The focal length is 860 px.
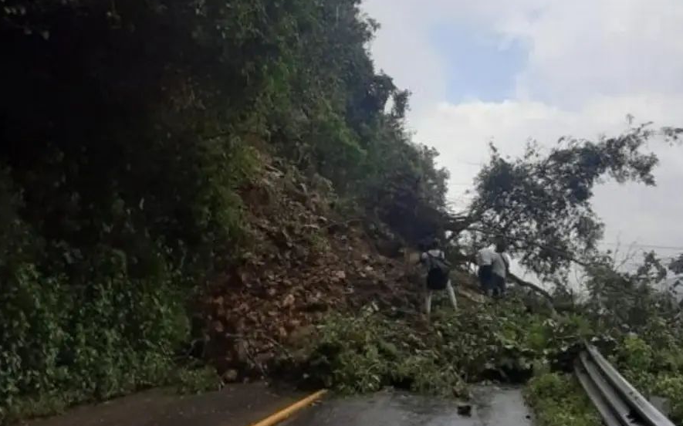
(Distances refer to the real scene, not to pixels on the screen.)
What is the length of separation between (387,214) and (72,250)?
13.3m

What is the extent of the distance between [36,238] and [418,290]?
10259 millimetres

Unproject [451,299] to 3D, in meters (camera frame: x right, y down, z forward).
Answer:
(2.48, 1.93, 19.30)

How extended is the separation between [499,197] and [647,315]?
8.33m

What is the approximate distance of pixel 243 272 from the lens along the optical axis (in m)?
17.1

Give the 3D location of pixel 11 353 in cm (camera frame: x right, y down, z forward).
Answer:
(-392, 167, 1028)

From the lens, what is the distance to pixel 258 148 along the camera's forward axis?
21380mm

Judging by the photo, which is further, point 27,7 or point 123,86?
point 123,86

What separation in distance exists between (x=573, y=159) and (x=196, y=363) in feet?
46.7

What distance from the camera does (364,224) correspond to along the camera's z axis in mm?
23321

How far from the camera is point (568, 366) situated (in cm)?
1493

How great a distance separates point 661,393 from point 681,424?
1129mm

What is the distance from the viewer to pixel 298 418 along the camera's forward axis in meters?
10.8

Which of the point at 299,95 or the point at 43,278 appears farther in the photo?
the point at 299,95

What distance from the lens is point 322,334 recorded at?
577 inches

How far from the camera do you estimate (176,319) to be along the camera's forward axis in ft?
47.5

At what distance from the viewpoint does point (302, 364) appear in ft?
46.1

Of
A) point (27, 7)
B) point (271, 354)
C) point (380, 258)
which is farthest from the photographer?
point (380, 258)

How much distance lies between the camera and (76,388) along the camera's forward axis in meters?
11.5

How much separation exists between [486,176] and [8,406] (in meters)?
17.7

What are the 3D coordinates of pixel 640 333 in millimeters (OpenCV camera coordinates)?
(5886, 2374, 16847)

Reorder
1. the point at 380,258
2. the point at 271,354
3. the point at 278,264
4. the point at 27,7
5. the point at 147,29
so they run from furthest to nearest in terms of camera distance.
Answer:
the point at 380,258 → the point at 278,264 → the point at 271,354 → the point at 147,29 → the point at 27,7

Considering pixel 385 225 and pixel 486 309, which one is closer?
pixel 486 309
